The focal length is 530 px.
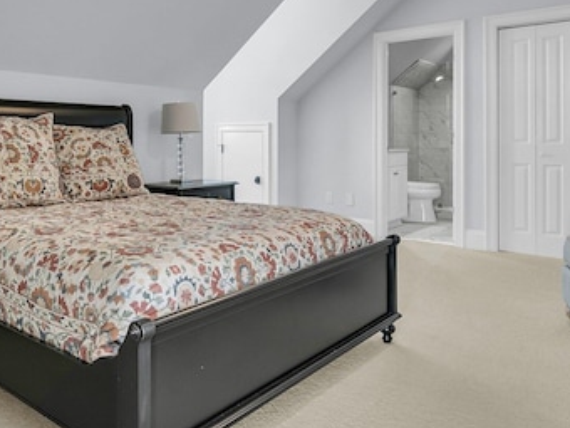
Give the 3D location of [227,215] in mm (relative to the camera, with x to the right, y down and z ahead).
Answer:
(-293, 4, 2631)

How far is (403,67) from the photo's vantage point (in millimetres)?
6694

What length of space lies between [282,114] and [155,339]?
14.5ft

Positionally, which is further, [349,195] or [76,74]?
[349,195]

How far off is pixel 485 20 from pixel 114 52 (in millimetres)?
3215

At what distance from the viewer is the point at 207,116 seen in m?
6.14

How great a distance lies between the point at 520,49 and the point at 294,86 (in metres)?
2.08

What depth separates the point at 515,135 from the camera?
4844 millimetres

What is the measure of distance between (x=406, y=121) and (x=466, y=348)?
16.9 ft

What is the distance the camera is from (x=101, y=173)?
3.28 meters

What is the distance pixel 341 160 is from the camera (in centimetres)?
575

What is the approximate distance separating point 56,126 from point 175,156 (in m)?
1.50

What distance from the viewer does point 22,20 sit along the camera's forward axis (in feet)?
10.0

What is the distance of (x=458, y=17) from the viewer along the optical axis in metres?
4.91

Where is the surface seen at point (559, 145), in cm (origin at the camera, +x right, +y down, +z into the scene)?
(227, -59, 467)

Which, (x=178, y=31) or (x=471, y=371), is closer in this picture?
(x=471, y=371)

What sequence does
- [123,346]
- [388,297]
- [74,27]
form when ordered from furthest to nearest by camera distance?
[74,27] → [388,297] → [123,346]

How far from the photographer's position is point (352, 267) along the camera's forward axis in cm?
248

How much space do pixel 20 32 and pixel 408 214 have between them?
197 inches

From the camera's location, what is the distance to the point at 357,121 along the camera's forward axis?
5.58 m

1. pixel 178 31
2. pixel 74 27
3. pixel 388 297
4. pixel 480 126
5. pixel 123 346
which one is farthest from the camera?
pixel 480 126

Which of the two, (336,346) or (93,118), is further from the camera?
(93,118)

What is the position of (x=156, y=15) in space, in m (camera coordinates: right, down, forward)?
(-0.92, -1.42, 3.66)
